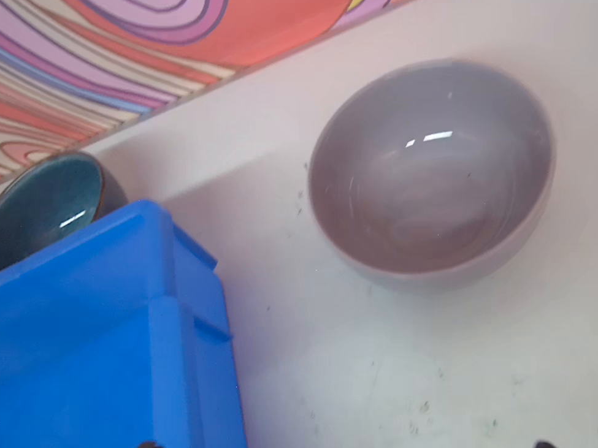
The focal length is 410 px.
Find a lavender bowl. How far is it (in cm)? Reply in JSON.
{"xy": [431, 172], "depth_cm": 32.6}
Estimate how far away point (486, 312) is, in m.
0.27
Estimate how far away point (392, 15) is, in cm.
42.9
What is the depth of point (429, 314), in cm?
28.1
